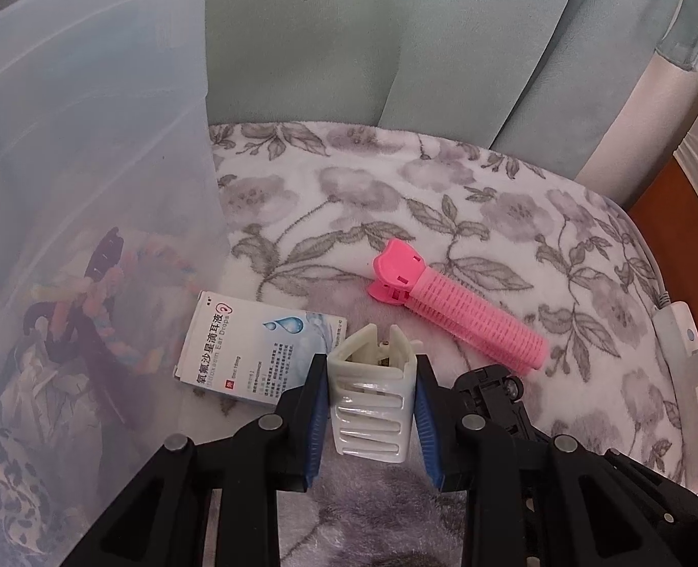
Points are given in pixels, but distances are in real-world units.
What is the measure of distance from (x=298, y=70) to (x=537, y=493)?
29.2cm

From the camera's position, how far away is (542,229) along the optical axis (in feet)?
0.746

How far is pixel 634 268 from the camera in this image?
0.220m

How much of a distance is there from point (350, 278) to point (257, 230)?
0.071 meters

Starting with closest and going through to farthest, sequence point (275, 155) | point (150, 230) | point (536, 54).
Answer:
point (150, 230) → point (536, 54) → point (275, 155)

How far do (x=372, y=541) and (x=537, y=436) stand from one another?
0.094 metres

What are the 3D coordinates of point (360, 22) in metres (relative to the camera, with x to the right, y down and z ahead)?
(0.005, -0.195, 0.175)

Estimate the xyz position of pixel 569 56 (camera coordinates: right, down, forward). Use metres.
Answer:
(0.170, -0.181, 0.152)

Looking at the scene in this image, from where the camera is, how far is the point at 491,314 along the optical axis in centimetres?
15.1

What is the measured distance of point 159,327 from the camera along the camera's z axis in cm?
11.1

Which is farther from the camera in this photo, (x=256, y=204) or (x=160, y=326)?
(x=256, y=204)

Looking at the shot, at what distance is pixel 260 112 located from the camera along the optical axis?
24.5 cm

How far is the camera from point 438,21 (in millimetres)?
152

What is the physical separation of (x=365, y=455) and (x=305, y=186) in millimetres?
184

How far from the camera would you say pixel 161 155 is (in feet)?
0.284

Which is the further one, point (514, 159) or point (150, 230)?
point (514, 159)

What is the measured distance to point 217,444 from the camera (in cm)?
7.9

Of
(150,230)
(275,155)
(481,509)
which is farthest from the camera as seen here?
(275,155)

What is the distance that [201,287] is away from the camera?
0.153 meters

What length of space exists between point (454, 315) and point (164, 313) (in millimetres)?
135

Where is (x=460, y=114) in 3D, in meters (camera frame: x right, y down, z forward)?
(0.093, -0.145, 0.229)

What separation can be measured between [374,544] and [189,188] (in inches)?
6.99

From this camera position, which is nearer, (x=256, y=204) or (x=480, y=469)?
(x=480, y=469)
